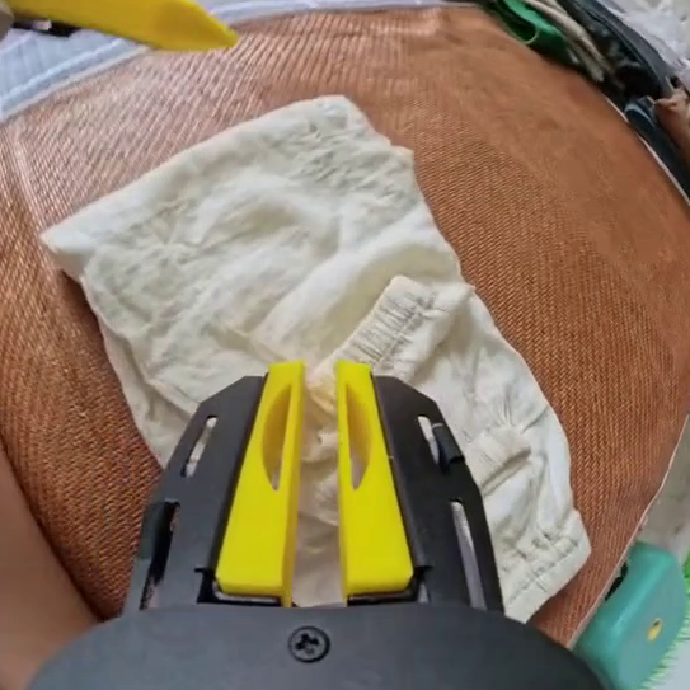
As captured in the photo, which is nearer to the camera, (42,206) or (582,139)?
(42,206)

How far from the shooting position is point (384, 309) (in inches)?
7.48

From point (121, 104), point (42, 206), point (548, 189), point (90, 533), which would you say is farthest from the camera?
point (548, 189)

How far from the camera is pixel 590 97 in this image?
412mm

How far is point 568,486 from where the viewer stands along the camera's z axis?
18.3 cm

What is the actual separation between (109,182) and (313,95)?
0.179m

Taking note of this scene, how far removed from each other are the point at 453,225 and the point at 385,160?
7.0 centimetres

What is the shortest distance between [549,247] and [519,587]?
0.265m

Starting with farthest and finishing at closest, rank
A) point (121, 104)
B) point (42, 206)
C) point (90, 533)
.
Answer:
point (121, 104)
point (42, 206)
point (90, 533)

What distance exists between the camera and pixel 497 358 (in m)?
0.213

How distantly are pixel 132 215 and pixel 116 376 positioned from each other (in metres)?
0.094

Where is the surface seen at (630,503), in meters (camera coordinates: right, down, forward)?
(0.257, 0.135, 0.236)

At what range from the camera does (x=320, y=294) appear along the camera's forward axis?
0.195 meters

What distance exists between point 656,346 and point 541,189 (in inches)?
7.90

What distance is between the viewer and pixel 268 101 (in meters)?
0.253

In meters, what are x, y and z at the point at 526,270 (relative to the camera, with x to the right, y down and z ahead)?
(0.146, -0.062, 0.263)

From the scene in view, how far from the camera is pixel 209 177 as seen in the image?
205mm

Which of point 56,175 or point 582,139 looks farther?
point 582,139

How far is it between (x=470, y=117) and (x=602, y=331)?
242mm

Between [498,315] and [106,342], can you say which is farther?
[498,315]

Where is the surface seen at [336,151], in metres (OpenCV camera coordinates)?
(-0.006, -0.135, 0.231)

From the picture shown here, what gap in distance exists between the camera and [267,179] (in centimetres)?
21.5

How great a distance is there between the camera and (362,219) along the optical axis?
8.78 inches
